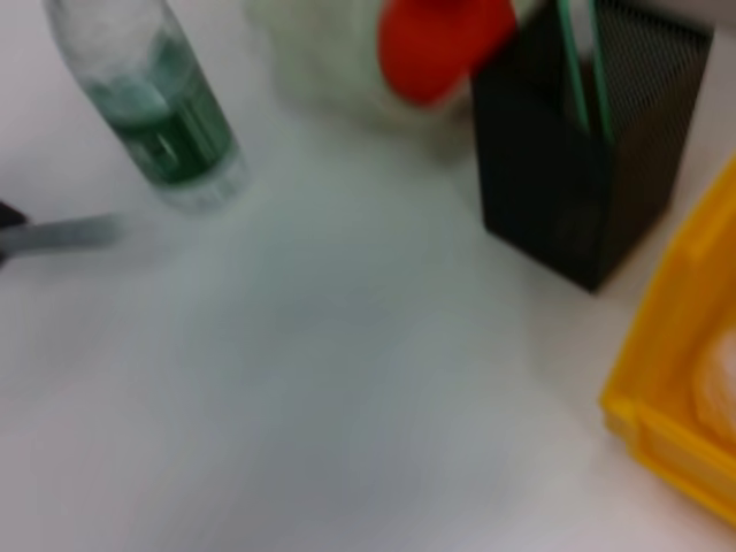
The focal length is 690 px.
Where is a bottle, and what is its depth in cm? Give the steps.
Location: (162, 104)
Opposite edges: (102, 118), (200, 66)
Span in pixels = √((200 - 102)² + (118 - 66)²) = 111 px
Actual span ≈ 5.7 cm
Distance = focal length × actual span / span in pixels = 690 × 5.7 / 111 = 35.4 cm
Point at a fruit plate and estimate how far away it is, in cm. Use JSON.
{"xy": [312, 47], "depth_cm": 45.9}
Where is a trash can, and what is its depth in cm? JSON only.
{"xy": [679, 427], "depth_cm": 25.3}
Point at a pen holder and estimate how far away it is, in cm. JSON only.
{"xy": [575, 151], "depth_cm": 28.2}
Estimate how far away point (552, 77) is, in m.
0.342
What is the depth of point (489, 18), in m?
0.401
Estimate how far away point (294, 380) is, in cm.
36.0
